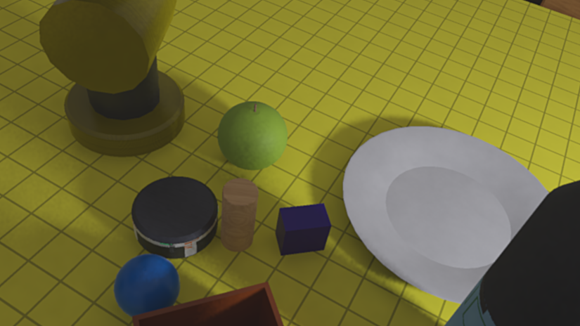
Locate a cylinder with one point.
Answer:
(238,214)

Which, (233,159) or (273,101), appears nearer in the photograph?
(233,159)

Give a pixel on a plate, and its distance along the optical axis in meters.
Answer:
(437, 205), 0.582 meters

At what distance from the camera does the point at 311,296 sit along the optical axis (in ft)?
1.598

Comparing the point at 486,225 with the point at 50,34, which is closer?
the point at 50,34

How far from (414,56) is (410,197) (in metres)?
0.304

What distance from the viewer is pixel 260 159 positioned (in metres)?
0.549

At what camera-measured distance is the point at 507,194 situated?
60.2 cm

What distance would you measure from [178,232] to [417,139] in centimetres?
32.8

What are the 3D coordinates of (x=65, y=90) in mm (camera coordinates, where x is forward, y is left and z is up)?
(645, 289, 94)

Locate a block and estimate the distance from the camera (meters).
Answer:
(302, 229), 0.487 meters

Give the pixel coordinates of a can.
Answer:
(175, 217)

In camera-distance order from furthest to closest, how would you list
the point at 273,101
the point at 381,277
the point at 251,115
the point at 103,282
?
the point at 273,101 > the point at 251,115 > the point at 381,277 > the point at 103,282

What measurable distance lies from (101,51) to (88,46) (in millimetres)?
12

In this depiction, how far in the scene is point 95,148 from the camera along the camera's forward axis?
1.865 ft

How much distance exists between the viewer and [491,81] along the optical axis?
2.545 feet

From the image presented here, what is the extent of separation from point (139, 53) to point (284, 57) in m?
0.307

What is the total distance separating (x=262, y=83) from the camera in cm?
70.4

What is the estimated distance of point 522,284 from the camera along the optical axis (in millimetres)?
289

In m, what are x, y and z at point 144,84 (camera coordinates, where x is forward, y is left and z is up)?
(0.553, 0.161, 0.087)

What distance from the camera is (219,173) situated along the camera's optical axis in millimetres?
580
